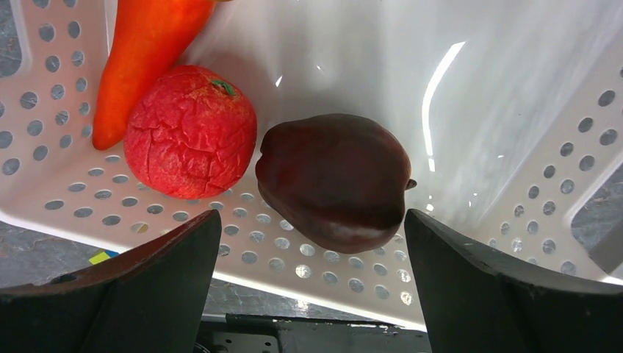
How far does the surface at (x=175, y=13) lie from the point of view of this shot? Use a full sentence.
The surface at (x=175, y=13) sits 14.5cm from the camera.
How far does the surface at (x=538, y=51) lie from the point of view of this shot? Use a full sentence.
The surface at (x=538, y=51) sits 16.6cm from the camera.
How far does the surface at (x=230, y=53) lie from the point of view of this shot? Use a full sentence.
The surface at (x=230, y=53) sits 18.1cm from the camera.
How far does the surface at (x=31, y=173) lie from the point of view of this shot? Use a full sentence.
The surface at (x=31, y=173) sits 16.4cm from the camera.
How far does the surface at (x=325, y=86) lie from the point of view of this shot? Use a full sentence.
The surface at (x=325, y=86) sits 18.6cm from the camera.
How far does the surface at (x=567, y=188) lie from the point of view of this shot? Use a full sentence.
The surface at (x=567, y=188) sits 16.4cm from the camera.
